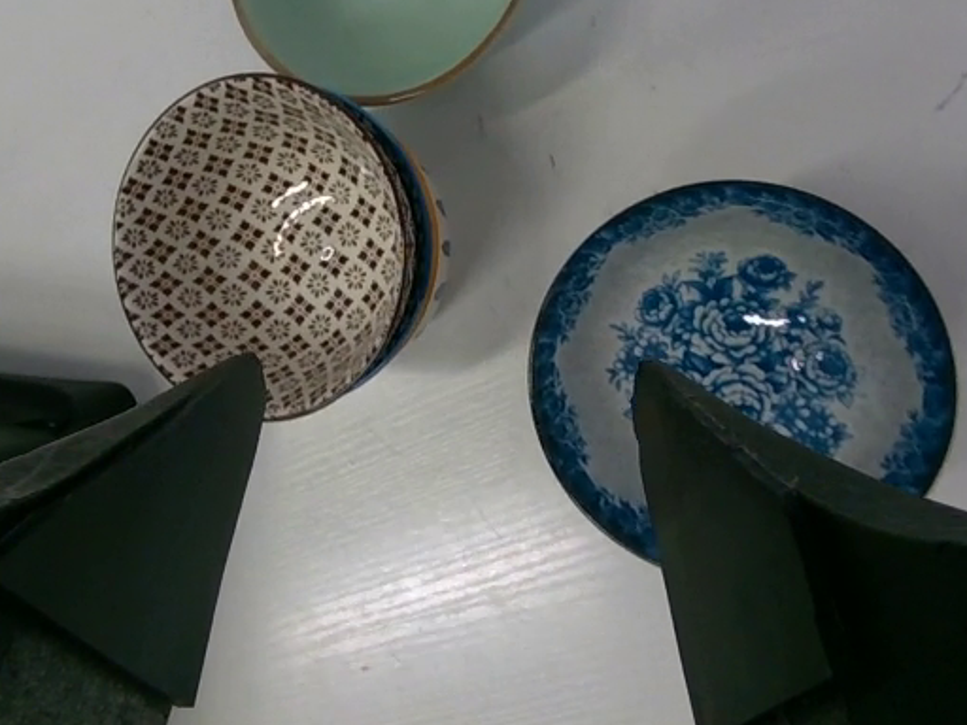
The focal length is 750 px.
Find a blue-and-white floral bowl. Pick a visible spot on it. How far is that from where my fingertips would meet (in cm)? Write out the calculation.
Where the fingertips would meet: pixel (443, 376), depth ≈ 14.9 cm
Blue-and-white floral bowl: pixel (746, 286), depth ≈ 25.5 cm
Forward = object depth − fingertip depth = 25.5 − 14.9 = 10.6 cm
Right of the fingertips ≈ 10.1 cm
Down from the fingertips ≈ -1.8 cm
Total distance = √(forward² + right² + down²) = √(10.6² + 10.1² + (-1.8)²) = 14.8 cm
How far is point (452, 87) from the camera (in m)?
0.32
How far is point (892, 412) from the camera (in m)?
0.22
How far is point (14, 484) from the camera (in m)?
0.08
